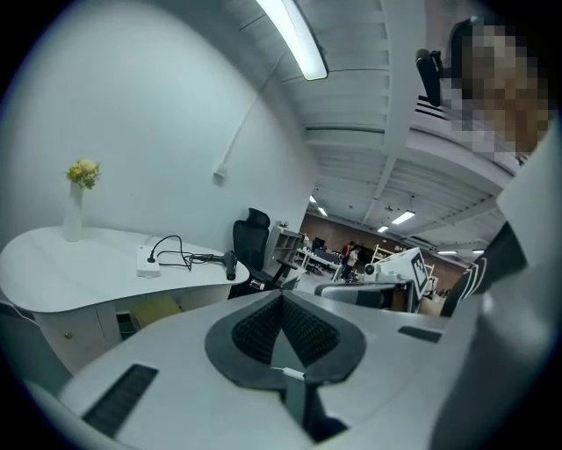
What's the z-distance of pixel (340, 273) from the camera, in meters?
4.317 meters.
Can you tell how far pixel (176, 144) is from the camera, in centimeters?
64.7 centimeters.
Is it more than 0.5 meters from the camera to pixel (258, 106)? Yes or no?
Yes.
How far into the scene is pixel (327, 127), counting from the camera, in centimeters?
163.2 centimeters.
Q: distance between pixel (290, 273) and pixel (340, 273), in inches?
125.5 inches.
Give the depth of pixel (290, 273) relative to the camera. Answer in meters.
1.982 meters.
